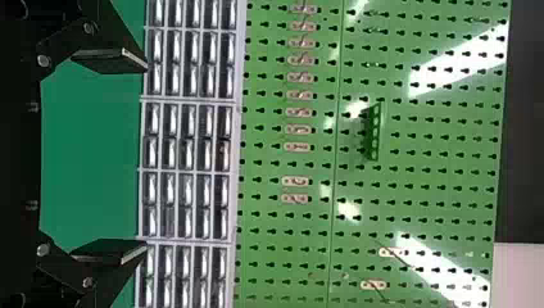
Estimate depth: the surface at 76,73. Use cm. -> 42.8
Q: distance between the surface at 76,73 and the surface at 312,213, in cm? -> 64.1
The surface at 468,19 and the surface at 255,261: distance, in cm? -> 95.6
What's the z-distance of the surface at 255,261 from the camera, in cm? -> 80.9
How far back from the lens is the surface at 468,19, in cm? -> 81.8
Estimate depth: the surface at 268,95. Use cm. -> 80.0
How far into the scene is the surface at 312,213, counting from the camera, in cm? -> 80.9
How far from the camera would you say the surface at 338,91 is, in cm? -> 80.4
